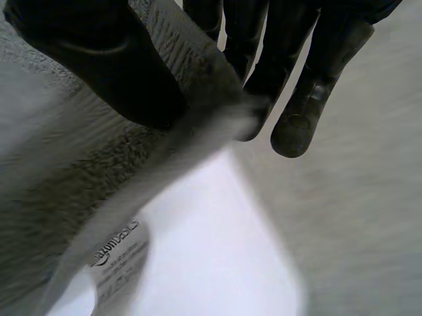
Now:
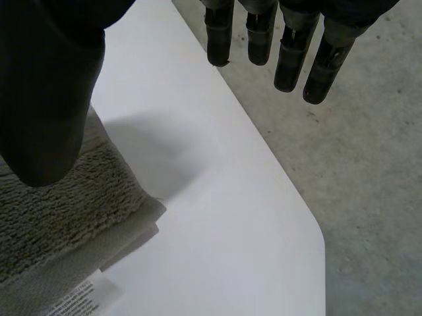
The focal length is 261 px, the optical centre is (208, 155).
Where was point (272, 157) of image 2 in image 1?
[258, 225]
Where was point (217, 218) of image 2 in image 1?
[190, 289]
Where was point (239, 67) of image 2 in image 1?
[236, 147]
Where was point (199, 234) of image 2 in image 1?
[172, 304]
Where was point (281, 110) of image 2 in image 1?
[269, 186]
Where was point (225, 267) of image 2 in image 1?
out of view
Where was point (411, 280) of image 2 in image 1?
out of view
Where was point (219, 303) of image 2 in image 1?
out of view
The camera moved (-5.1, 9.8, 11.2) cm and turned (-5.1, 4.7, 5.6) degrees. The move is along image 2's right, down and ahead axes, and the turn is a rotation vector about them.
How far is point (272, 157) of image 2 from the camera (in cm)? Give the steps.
In image 1: (258, 225)
Lens distortion: small
Corrected for the turn = (258, 225) rotated by (5.1, -4.7, -5.6) degrees = (241, 196)
Disparity in y = 196 - 157 = 39 px
Pixels from centre = 196 - 155 = 41 px
Depth = (focal length * move down - pixels from centre * move ahead) / disparity = (261 * 9.8 - 41 * 11.2) / 39 = (2557.8 - 459.2) / 39 = 2098.6 / 39 = 53.8 cm
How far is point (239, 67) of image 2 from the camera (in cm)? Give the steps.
In image 1: (236, 147)
Lens distortion: small
Corrected for the turn = (236, 147) rotated by (5.1, -4.7, -5.6) degrees = (213, 122)
Disparity in y = 122 - 67 = 55 px
Pixels from centre = 122 - 155 = -33 px
Depth = (focal length * move down - pixels from centre * move ahead) / disparity = (261 * 9.8 - (-33) * 11.2) / 55 = (2557.8 - (-369.6)) / 55 = 2927.4 / 55 = 53.2 cm
